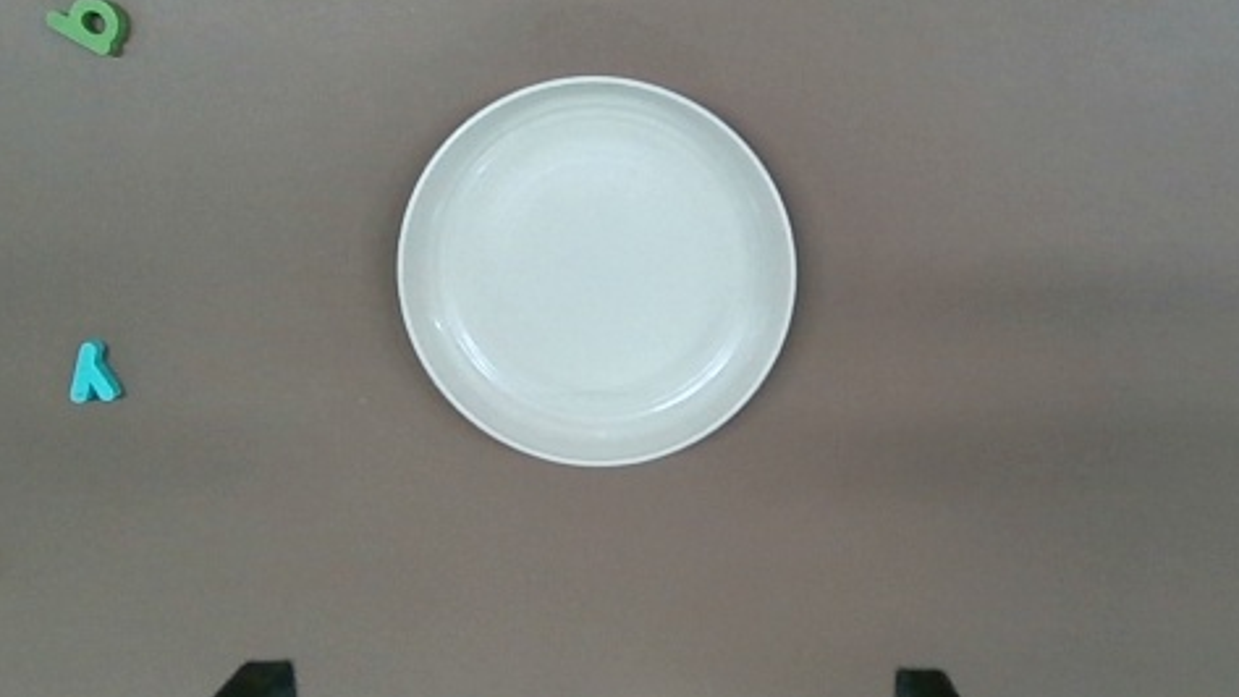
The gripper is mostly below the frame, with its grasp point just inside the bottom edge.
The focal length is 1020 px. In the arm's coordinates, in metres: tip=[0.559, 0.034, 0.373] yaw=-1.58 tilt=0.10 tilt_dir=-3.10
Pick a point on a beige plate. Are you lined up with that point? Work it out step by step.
Beige plate: pixel (601, 273)
Spot straight below the gripper: (639, 279)
Error right in the picture ≈ -0.020 m
Error up in the picture ≈ 0.004 m
Picture right, in the arm's axes = (cos(yaw), sin(yaw)) = (cos(-1.58), sin(-1.58)) = (-0.009, -1.000)
Picture up, in the arm's axes = (-sin(yaw), cos(yaw)) = (1.000, -0.009)
Move = error right × picture right + error up × picture up = -0.020 × (-0.009, -1.000) + 0.004 × (1.000, -0.009) = (0.004, 0.020) m
Goal = tip + move = (0.559, 0.034) + (0.004, 0.020) = (0.563, 0.054) m
Distance to move = √(0.004² + 0.020²) = 0.02040 m
Lined up (within 0.02 m)? 0.02040 ≥ 0.02, so no
